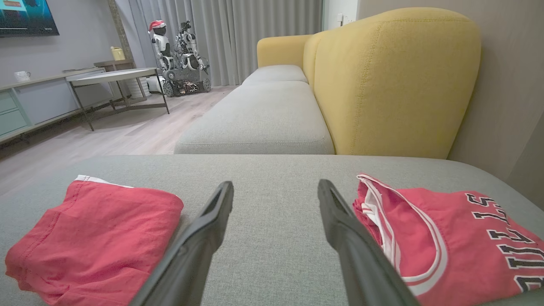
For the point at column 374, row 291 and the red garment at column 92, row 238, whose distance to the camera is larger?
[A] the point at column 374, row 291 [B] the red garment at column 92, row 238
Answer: [B] the red garment at column 92, row 238
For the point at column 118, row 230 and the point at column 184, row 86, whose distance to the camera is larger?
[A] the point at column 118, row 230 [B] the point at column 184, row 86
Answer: [B] the point at column 184, row 86
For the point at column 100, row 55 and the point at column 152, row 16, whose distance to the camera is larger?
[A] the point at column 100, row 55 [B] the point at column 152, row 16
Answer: [B] the point at column 152, row 16
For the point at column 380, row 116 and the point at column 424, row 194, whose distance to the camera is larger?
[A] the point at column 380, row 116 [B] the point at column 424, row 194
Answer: [A] the point at column 380, row 116
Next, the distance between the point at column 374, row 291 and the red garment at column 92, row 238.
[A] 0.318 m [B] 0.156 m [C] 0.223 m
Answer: [A] 0.318 m
